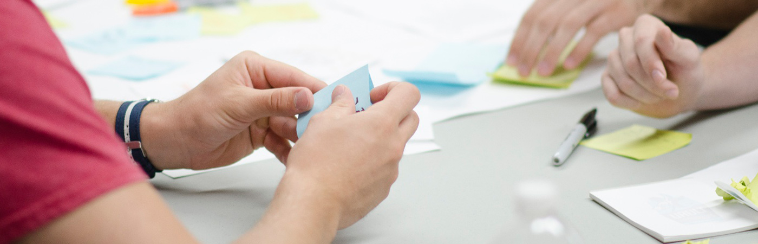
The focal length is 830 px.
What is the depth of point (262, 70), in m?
0.71
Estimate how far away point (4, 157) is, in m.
0.46
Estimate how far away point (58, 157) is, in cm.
46.1
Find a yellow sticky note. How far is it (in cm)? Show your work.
Position in the image: (639, 142)
Edges: (581, 143), (691, 140)
Apparent size = √((691 − 581)² + (143 − 140)²) = 110 px
True size ≈ 10.0 cm
Depth = focal length × true size ÷ apparent size = 830 × 10.0 ÷ 110 = 75.5 cm
